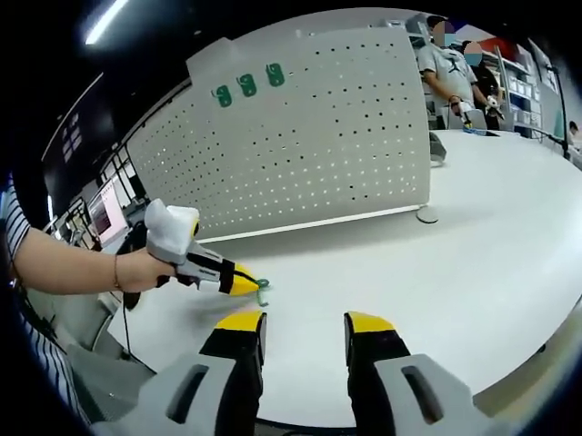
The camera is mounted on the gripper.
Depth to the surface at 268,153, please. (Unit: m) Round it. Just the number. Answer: 0.34
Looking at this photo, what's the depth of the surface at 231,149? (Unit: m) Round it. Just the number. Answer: 0.34
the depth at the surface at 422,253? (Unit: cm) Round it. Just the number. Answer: 27
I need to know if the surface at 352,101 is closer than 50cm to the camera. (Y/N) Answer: Y
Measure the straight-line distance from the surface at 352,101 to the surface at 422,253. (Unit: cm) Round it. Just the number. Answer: 28
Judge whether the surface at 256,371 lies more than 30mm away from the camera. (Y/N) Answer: Y
